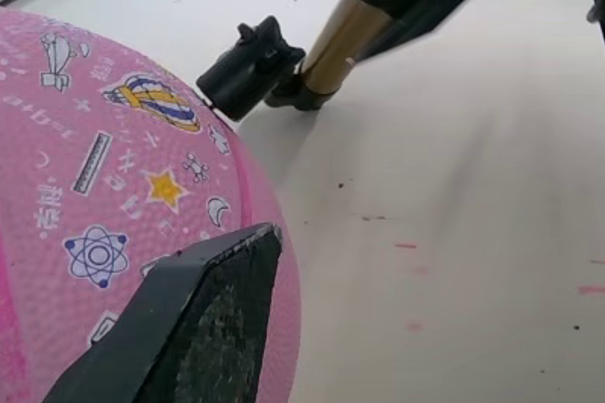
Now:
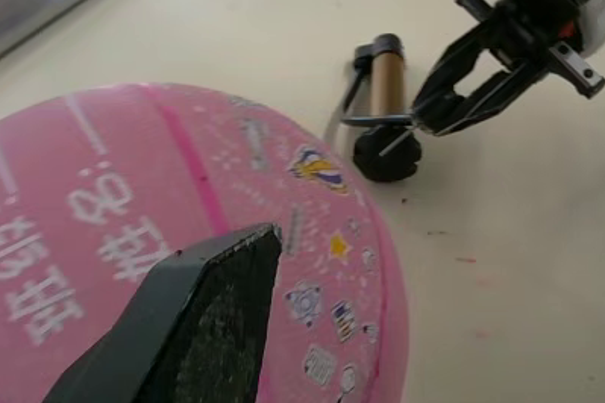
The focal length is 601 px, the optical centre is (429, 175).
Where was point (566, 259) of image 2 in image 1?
[518, 243]
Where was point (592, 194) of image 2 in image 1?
[549, 174]
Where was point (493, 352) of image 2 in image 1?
[431, 346]
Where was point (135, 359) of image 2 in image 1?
on the gripper
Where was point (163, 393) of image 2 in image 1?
on the gripper
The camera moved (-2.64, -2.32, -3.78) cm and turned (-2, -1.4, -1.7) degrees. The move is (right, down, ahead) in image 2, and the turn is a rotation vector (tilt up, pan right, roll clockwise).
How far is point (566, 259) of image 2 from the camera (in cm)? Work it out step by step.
Match in image 1: (518, 243)
Lens distortion: small
Without the rotation = (518, 243) rotated by (2, 1.4, 1.7) degrees = (531, 225)
Shift in x = 531 - 566 = -35 px
Pixels from centre = 531 - 429 = 102 px
Depth = (focal length × move right - pixels from centre × move ahead) / shift = (601 × (-2.64) - 102 × (-3.78)) / (-35) = (-1586.64 - (-385.56)) / (-35) = -1201.08 / (-35) = 34.3 cm
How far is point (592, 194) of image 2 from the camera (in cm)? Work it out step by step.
Match in image 1: (549, 174)
Lens distortion: small
Without the rotation = (549, 174) rotated by (2, 1.4, 1.7) degrees = (565, 157)
Shift in y = 157 - 194 = -37 px
Pixels from centre = 157 - 175 = -18 px
Depth = (focal length × move down - pixels from centre × move ahead) / shift = (601 × (-2.32) - (-18) × (-3.78)) / (-37) = (-1394.32 - 68.04) / (-37) = -1462.36 / (-37) = 39.5 cm
